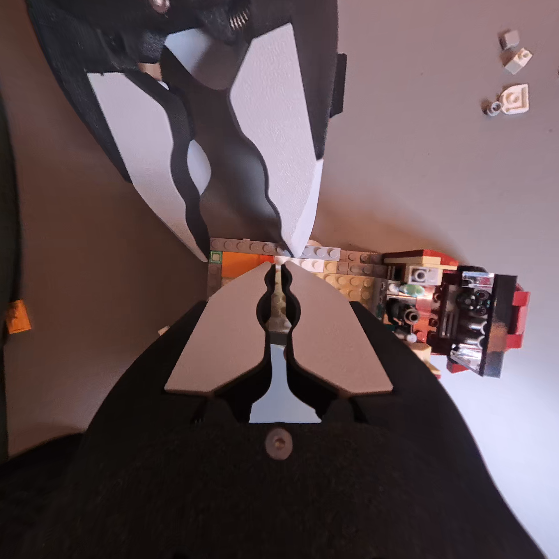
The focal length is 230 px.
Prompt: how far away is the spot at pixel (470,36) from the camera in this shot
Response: around 15.2 cm

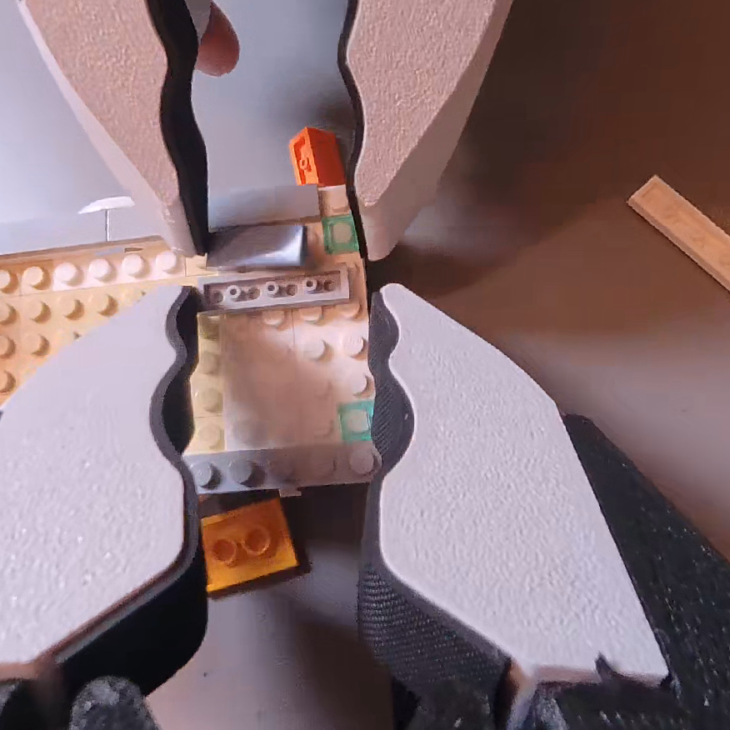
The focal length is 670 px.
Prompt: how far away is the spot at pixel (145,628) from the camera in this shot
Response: around 6.8 cm

